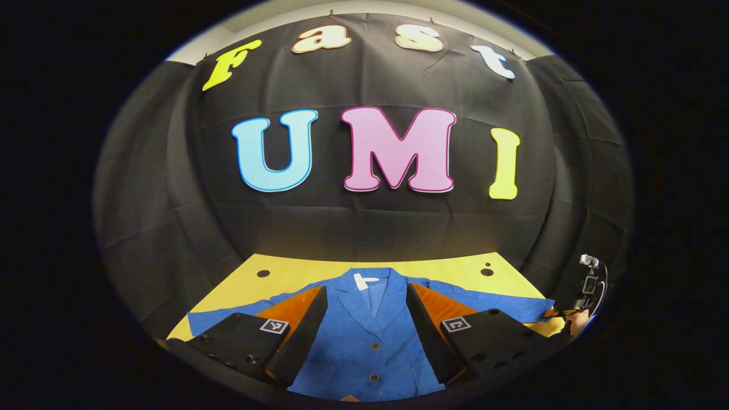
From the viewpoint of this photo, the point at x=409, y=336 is 30.6 cm away.
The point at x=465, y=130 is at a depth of 48.5 cm.
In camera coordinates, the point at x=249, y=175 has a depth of 56.9 cm.
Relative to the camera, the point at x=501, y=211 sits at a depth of 56.9 cm.
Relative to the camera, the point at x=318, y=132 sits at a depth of 52.1 cm.
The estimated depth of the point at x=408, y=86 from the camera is 45.3 cm.
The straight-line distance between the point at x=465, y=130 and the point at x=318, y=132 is 48.3 cm.
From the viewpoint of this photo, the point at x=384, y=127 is 50.5 cm away.
